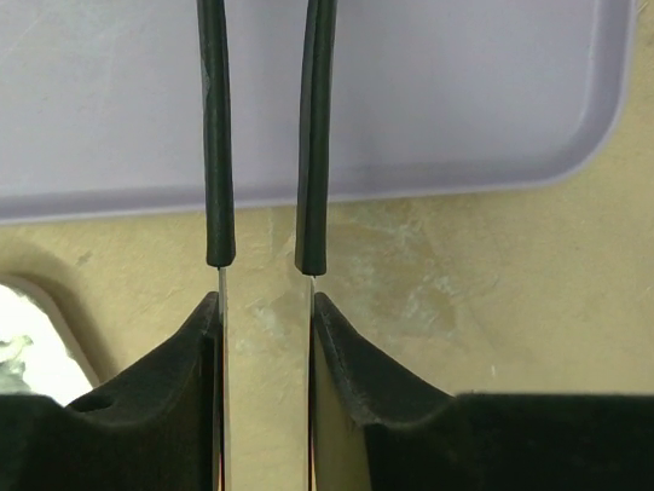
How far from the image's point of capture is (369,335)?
0.232 meters

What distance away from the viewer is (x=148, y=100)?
185 millimetres

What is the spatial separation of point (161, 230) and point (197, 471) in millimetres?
135

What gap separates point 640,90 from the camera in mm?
226

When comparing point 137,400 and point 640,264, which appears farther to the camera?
point 640,264

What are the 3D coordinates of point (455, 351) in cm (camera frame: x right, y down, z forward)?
(5.6, 4.7, 24.2)

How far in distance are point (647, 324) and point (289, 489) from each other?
18.4 cm

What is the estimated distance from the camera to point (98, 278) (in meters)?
0.201

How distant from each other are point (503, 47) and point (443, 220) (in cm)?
7.0

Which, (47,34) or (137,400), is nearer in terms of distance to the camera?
(137,400)

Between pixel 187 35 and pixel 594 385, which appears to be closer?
pixel 187 35

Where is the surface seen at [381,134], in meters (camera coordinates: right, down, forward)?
(0.020, -0.042, 0.205)

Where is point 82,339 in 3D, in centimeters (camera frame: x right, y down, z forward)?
(-10.0, 3.8, 20.6)

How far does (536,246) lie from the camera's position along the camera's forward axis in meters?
0.236

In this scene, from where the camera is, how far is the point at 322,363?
100mm

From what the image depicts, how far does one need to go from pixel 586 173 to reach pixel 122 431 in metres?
0.231

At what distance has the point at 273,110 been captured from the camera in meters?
0.195

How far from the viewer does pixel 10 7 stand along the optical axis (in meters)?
0.168

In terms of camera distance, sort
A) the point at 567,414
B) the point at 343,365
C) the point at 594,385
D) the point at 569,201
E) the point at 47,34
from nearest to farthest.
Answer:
the point at 567,414 → the point at 343,365 → the point at 47,34 → the point at 569,201 → the point at 594,385

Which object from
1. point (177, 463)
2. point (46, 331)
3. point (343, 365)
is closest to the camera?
point (177, 463)

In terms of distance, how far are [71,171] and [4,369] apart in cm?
8.5

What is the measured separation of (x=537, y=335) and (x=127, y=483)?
0.750ft

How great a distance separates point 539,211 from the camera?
232mm
